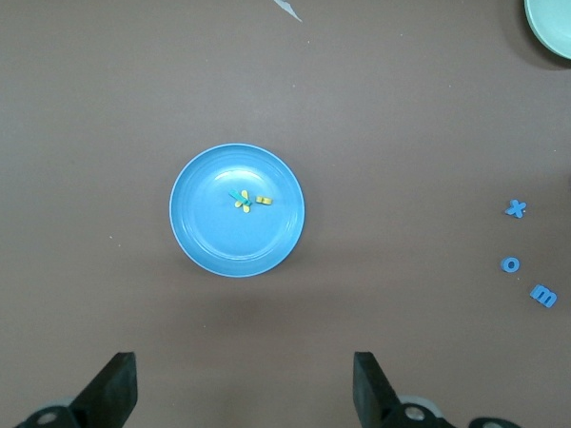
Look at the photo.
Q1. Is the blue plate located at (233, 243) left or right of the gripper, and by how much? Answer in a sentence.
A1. With respect to the gripper tips, the lateral displacement of the blue plate located at (233, 243) is 4.5 cm to the left.

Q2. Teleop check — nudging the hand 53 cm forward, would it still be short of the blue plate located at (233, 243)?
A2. No

